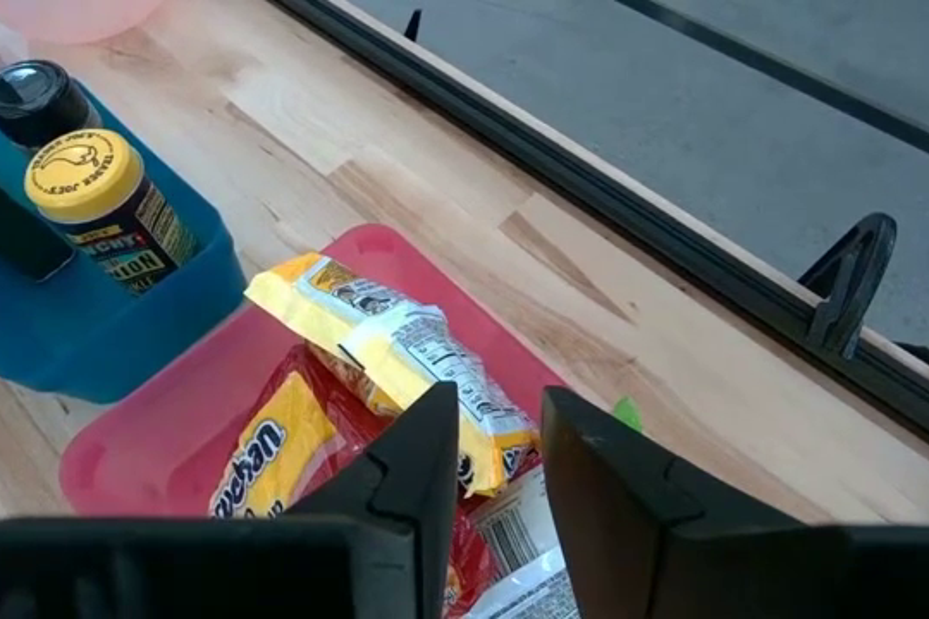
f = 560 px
Which direction, left or right, aligns the end effector with the yellow bag at (386, 336)?
A. left
B. right
Answer:
A
What's the left-right separation from the fingertips to the yellow-capped jar?
A. left: 171 mm
B. right: 171 mm
Answer:
A
Determine if the end effector, advanced 100 mm along its pointing direction, would still be short of the yellow-capped jar.
A. Yes
B. No
Answer:
A
